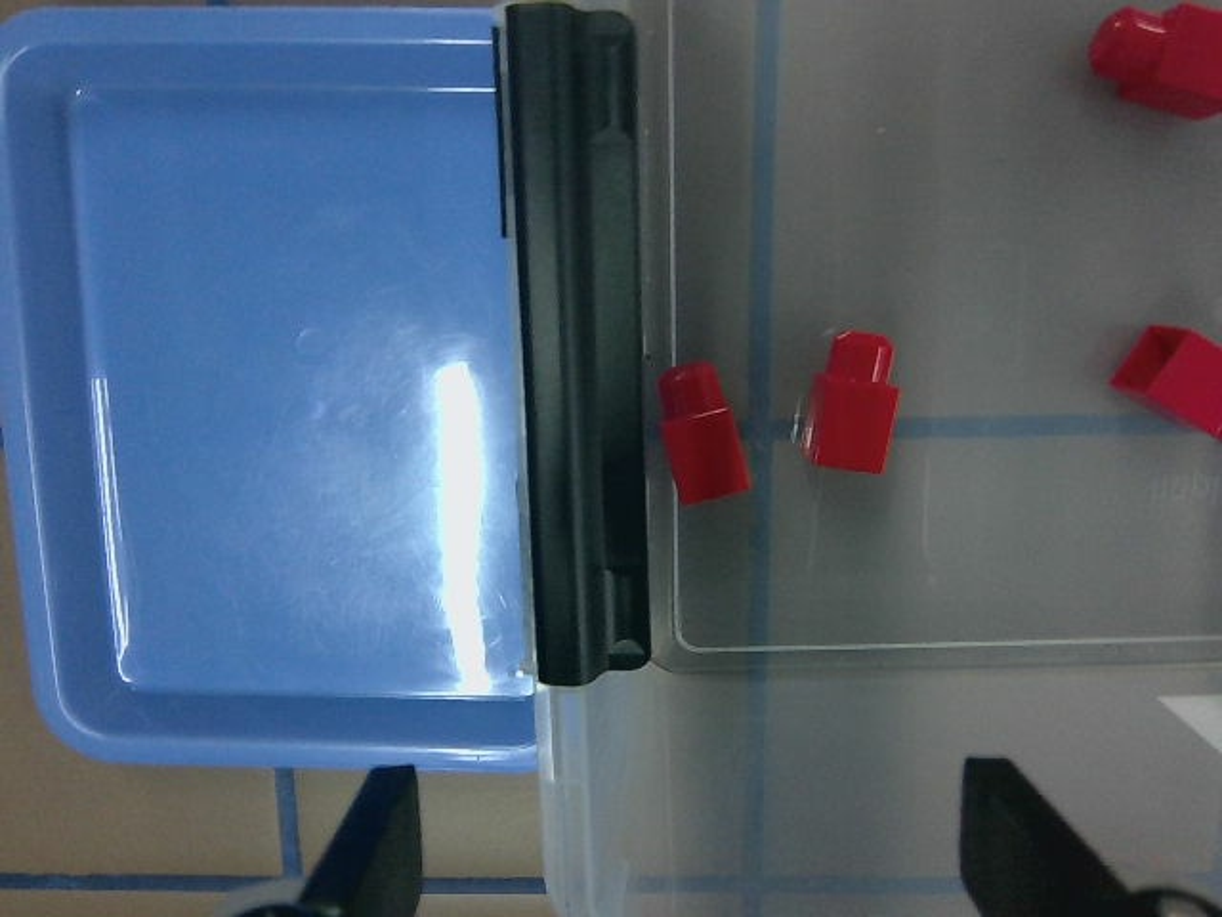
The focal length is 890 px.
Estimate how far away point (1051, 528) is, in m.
0.42
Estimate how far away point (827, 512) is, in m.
0.42
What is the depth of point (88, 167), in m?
0.40
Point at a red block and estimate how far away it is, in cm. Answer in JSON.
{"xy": [701, 440], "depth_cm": 37.7}
